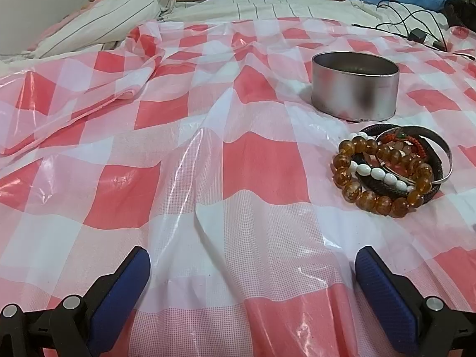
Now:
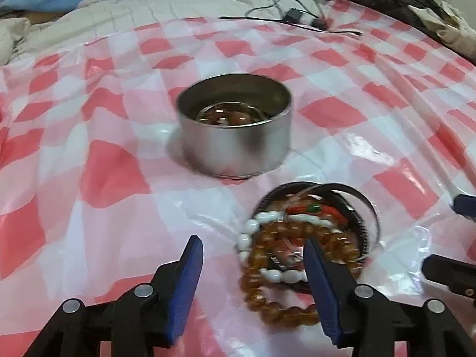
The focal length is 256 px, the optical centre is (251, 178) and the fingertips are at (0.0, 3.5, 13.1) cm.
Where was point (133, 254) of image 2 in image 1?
[262, 125]
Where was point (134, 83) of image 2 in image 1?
[278, 51]
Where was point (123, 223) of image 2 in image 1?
[258, 110]
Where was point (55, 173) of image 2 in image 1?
[208, 83]
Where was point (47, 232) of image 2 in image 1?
[191, 111]
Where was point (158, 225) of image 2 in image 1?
[285, 119]
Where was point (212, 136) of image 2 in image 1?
[334, 80]
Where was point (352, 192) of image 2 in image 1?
[435, 139]
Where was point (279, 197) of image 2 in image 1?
[378, 132]
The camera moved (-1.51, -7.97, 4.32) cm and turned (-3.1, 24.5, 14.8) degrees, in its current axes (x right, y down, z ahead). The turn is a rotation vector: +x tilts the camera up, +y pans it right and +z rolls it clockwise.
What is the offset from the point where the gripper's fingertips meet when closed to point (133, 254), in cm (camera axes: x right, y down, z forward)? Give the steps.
In image 1: (262, 125)
Lens distortion: significant, but it mostly cancels in the depth
Without the rotation = (262, 125) rotated by (3.1, -24.5, -14.8) degrees = (130, 119)
Parallax in y = 119 - 254 = -135 px
Pixels from centre = 119 - 178 = -59 px
Depth = (focal length * move down - pixels from centre * move ahead) / parallax = (256 * (-7.97) - (-59) * 4.32) / (-135) = (-2040.32 - (-254.88)) / (-135) = -1785.44 / (-135) = 13.2 cm
Right of the camera: about -6.8 cm
Down from the camera: about 4.4 cm
Offset = (right, down, depth) - fingertips = (-6.8, 4.4, 13.2) - (0.0, 3.5, 13.1) = (-6.8, 0.9, 0.1) cm
Would the fingertips close on that exact spot? no
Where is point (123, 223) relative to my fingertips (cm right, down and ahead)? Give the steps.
In image 1: (258, 110)
Lens distortion: significant, but it mostly cancels in the depth
Without the rotation = (258, 110) rotated by (3.1, -24.5, -14.8) degrees = (120, 103)
Parallax in y = 103 - 223 = -120 px
Pixels from centre = 103 - 178 = -75 px
Depth = (focal length * move down - pixels from centre * move ahead) / parallax = (256 * (-7.97) - (-75) * 4.32) / (-120) = (-2040.32 - (-324)) / (-120) = -1716.32 / (-120) = 14.3 cm
Right of the camera: about -7.9 cm
Down from the camera: about 2.8 cm
Offset = (right, down, depth) - fingertips = (-7.9, 2.8, 14.3) - (0.0, 3.5, 13.1) = (-7.9, -0.7, 1.2) cm
Would the fingertips close on that exact spot? no
